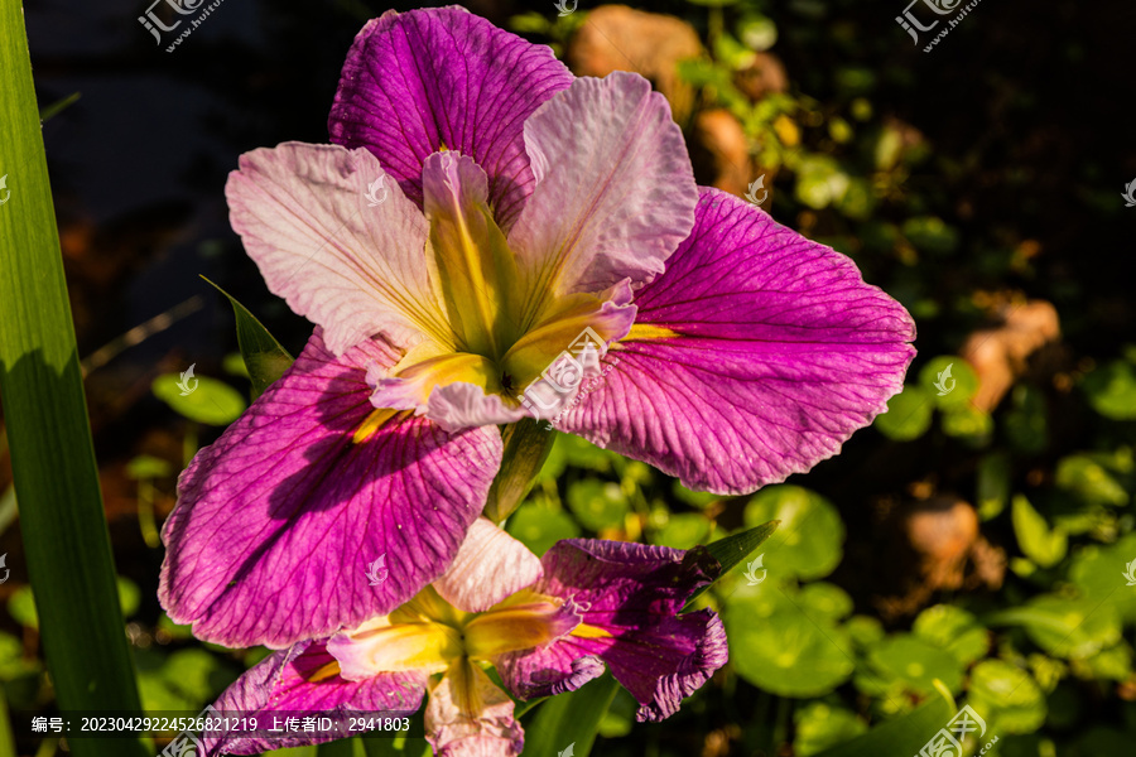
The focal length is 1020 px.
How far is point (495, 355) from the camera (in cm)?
17.9
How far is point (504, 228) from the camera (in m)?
0.178
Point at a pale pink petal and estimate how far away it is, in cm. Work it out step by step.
Location: (602, 188)
Opposite edges: (577, 289), (633, 75)
Apparent size = √((633 - 577)² + (289 - 75)²) = 221 px
Real size ≈ 3.5 cm
Distance from the camera = focal length · real size / apparent size = 1020 · 3.5 / 221 = 16.2 cm
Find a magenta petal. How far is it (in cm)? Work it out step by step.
Location: (749, 357)
Opposite edges: (587, 438), (877, 289)
Apparent size = √((877 - 587)² + (438 - 289)²) = 326 px
Real size ≈ 5.1 cm
Distance from the camera = focal length · real size / apparent size = 1020 · 5.1 / 326 = 16.0 cm
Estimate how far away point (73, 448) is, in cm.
19.9
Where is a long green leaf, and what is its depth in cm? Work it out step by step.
Location: (258, 347)
Opposite edges: (203, 276), (274, 380)
Apparent size = √((274 - 203)² + (380 - 276)²) = 126 px
Real size ≈ 2.2 cm
Distance from the camera = focal length · real size / apparent size = 1020 · 2.2 / 126 = 17.8 cm
